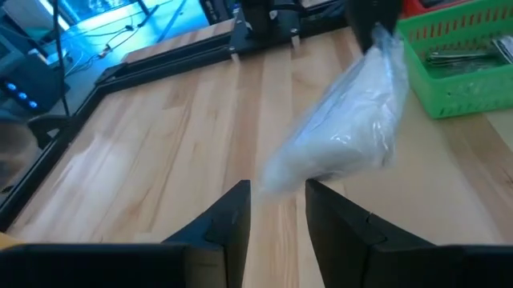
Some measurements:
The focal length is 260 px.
**From the tips of the fingers, how far forward along the approach axis is the green tray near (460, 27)? Report lengths in centimetres. Round it. Number only.**
20

**Could you tell me how far to the left or right the green tray is from the fingers? Report lengths in centimetres. Round it. Number only. Use signs: + is right.**
+20

**In the gripper frame, where vertically is the green tray compared with the gripper's line of pointing? Report lengths in centimetres. Round it. Number only. Positive means down.**
-8

